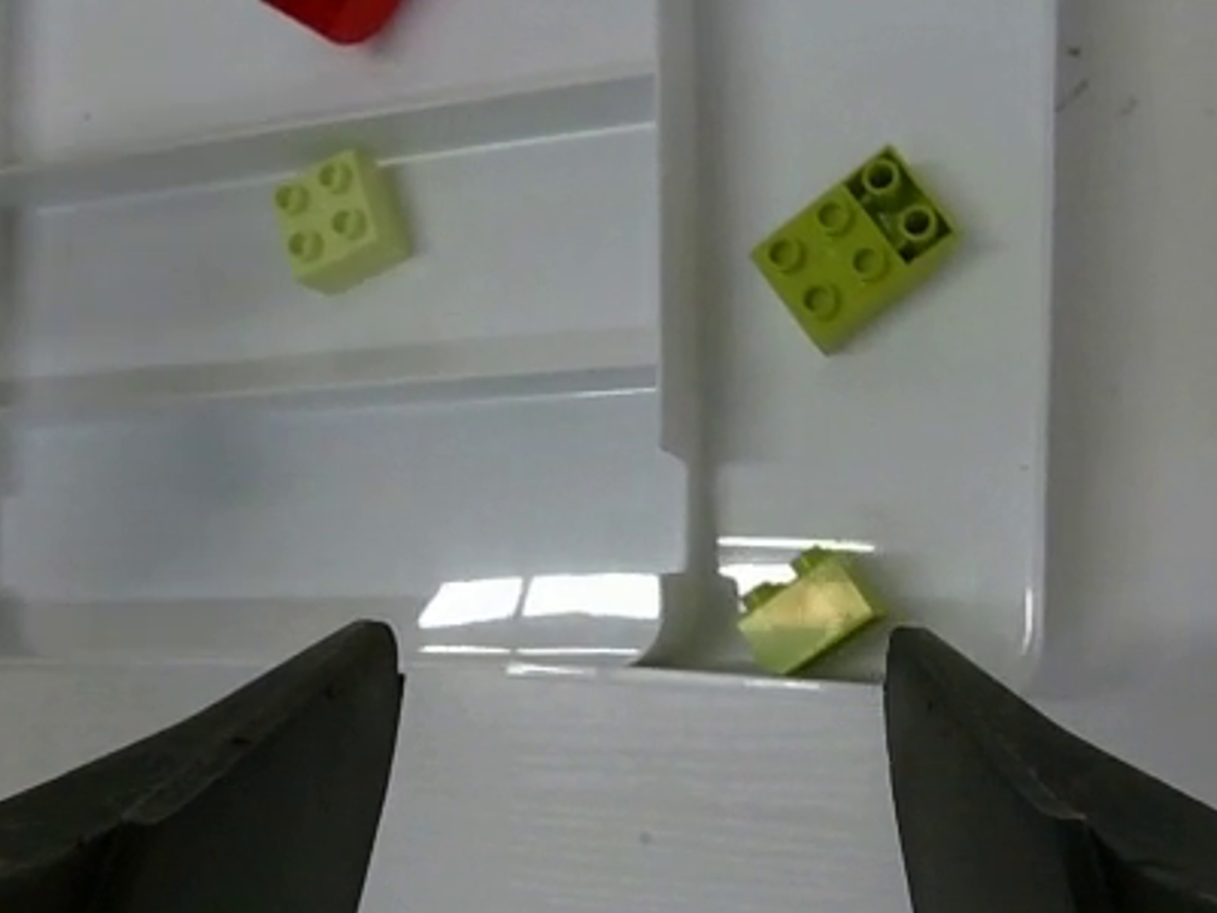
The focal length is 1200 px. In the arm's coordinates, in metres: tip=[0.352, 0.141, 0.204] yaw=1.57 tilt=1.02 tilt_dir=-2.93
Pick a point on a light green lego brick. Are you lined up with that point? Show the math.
Light green lego brick: pixel (793, 623)
Spot straight below the gripper: (886, 648)
Offset right in the image: about -0.017 m
Offset up in the image: about 0.006 m
Image right, in the arm's axes = (cos(yaw), sin(yaw)) = (cos(1.57), sin(1.57)) = (0.001, 1.000)
Image up, in the arm's axes = (-sin(yaw), cos(yaw)) = (-1.000, 0.001)
Move = offset right * image right + offset up * image up = -0.017 * (0.001, 1.000) + 0.006 * (-1.000, 0.001) = (-0.006, -0.017) m
New position = tip + move = (0.352, 0.141) + (-0.006, -0.017) = (0.346, 0.124) m
Length of the move = sqrt((-0.006)^2 + (-0.017)^2) = 0.018 m
Lined up (within 0.02 m)? 0.018 < 0.02, so yes
